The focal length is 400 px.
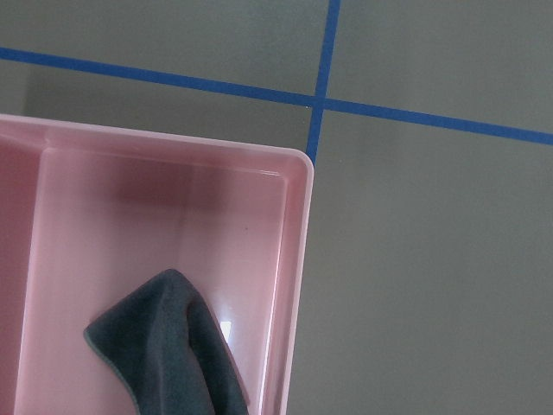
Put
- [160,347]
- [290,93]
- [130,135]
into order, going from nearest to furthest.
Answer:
1. [130,135]
2. [160,347]
3. [290,93]

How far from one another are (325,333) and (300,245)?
0.144 meters

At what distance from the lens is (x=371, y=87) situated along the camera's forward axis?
0.365m

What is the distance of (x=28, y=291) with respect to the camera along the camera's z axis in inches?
14.07

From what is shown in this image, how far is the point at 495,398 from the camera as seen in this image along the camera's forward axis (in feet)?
1.228

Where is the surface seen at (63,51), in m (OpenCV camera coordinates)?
(-0.192, -0.139, 0.358)

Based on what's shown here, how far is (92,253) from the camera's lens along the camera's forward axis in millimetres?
358

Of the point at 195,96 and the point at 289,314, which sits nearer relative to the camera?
the point at 289,314

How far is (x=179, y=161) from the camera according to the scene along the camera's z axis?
1.167 ft

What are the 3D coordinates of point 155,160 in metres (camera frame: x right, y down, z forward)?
(-0.110, -0.041, 0.358)

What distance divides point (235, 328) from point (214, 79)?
0.227 m

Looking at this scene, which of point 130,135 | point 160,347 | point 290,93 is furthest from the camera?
point 290,93

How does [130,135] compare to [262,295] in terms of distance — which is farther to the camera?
[262,295]

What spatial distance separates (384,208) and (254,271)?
13.2 centimetres

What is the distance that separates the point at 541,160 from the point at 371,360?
244mm

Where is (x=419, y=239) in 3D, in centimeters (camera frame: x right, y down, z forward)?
(13.1, 3.0, 36.9)

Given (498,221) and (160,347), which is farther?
(498,221)

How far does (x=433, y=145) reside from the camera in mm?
367

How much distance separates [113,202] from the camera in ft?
1.175

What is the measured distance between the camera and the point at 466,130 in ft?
1.206

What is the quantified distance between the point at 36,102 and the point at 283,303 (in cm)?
28.3

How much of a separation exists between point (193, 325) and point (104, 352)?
0.278 ft

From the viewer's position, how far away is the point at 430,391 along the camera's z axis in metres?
0.373
